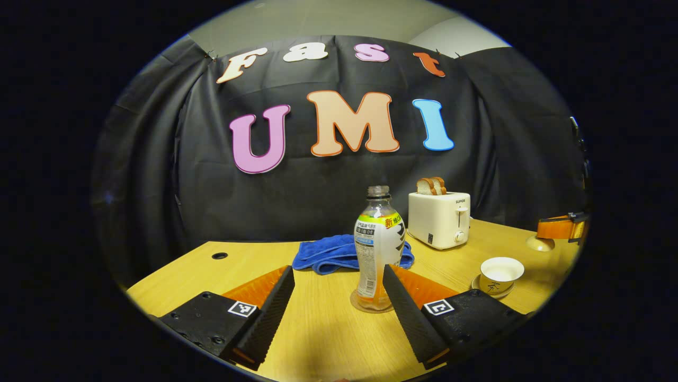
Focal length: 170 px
the round coaster seen at (356, 304) depth estimate ... 196 mm
real distance the spot at (274, 295) to the white toaster seen at (438, 218) ... 388 mm
the white toaster seen at (438, 218) range from camera ... 353 mm
deeper of the folded blue towel seen at (339, 254) and the spot at (274, 295) ... the folded blue towel seen at (339, 254)
the spot at (278, 191) depth from viewpoint ... 570 mm
the spot at (336, 210) distance from lens ... 600 mm
distant one of the spot at (371, 261), the spot at (212, 153) ... the spot at (212, 153)
